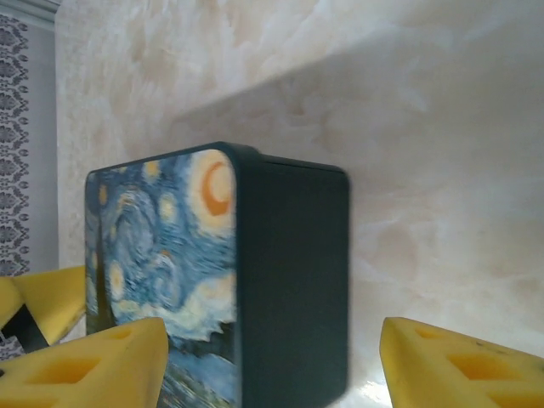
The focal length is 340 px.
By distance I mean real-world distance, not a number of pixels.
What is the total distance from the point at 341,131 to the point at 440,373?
132 millimetres

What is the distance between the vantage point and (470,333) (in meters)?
0.131

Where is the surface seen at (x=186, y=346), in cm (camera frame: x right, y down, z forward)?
(-3.6, 5.9, 14.0)

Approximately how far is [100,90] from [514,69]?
1.492 feet

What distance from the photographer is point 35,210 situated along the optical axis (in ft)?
2.017

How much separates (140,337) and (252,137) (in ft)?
0.539

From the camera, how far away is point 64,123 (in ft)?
1.856

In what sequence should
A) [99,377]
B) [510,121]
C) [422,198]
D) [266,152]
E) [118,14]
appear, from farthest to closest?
1. [118,14]
2. [266,152]
3. [422,198]
4. [510,121]
5. [99,377]

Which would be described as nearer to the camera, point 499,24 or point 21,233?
point 499,24

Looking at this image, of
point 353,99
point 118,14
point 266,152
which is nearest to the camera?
point 353,99

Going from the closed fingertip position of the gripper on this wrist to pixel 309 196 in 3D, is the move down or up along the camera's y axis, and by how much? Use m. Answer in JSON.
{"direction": "up", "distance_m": 0.040}

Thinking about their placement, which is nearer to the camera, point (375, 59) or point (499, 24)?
point (499, 24)

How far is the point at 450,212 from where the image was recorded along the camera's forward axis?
0.136m

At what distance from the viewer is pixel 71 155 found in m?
0.528

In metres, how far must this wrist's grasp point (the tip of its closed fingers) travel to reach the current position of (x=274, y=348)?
0.040

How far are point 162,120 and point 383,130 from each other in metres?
0.223

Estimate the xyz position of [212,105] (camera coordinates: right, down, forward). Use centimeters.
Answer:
(-4.6, -7.8, 25.5)

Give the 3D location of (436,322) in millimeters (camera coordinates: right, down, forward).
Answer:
(69, 49, 140)

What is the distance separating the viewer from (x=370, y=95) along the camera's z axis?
0.530 feet

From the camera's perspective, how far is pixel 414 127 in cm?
14.7

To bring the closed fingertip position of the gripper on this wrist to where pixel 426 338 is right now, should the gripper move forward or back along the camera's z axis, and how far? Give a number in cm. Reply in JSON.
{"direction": "back", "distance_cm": 1.7}

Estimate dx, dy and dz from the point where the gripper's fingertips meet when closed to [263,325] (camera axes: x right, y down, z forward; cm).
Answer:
(-0.4, 0.8, 3.0)

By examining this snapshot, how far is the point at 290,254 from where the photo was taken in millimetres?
135

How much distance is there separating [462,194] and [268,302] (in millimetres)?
88

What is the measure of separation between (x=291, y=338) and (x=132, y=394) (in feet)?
0.246

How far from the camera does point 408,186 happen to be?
149 mm

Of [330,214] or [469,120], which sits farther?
[330,214]
